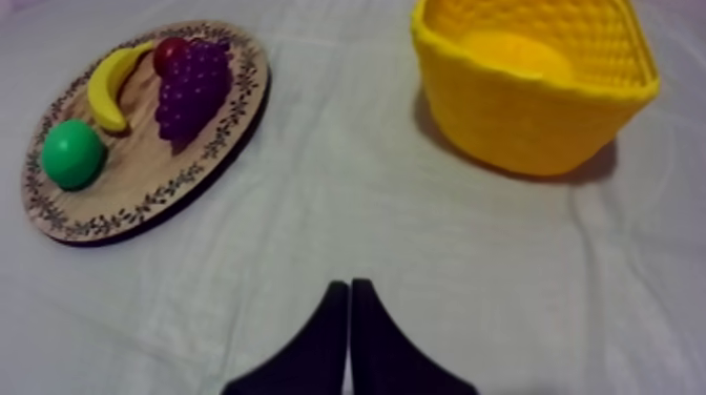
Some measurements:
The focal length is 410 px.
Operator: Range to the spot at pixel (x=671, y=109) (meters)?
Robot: The spot at pixel (x=671, y=109) sits about 0.338 meters away.
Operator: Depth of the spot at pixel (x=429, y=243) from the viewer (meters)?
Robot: Its depth is about 0.277 meters.
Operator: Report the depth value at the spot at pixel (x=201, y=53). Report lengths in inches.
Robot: Roughly 13.0 inches from the viewpoint.
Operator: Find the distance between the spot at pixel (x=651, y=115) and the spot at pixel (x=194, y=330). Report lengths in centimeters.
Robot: They're about 45.1 centimeters apart.
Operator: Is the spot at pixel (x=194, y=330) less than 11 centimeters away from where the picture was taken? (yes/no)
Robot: No.
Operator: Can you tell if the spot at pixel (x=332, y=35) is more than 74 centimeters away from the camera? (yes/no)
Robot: No.
